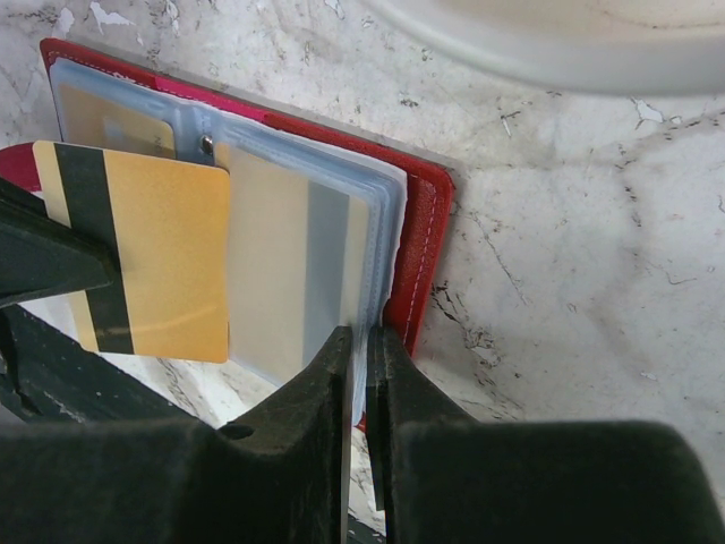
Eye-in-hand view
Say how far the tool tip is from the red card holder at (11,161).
Distance is 160 millimetres.
